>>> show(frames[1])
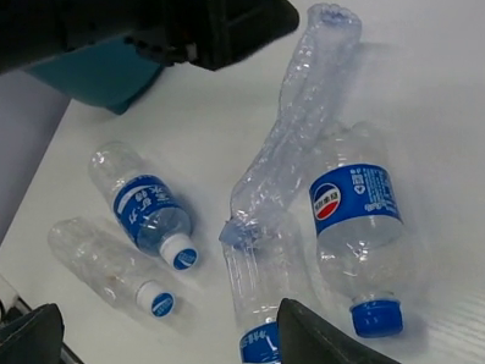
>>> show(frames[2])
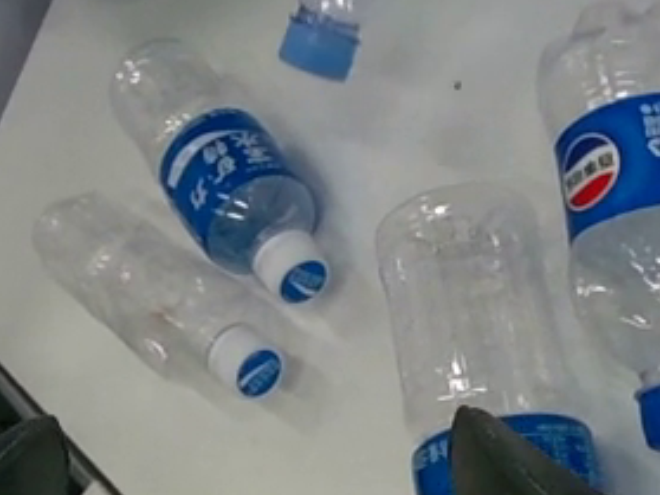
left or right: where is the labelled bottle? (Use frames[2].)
left
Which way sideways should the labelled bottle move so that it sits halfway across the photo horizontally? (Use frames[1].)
left
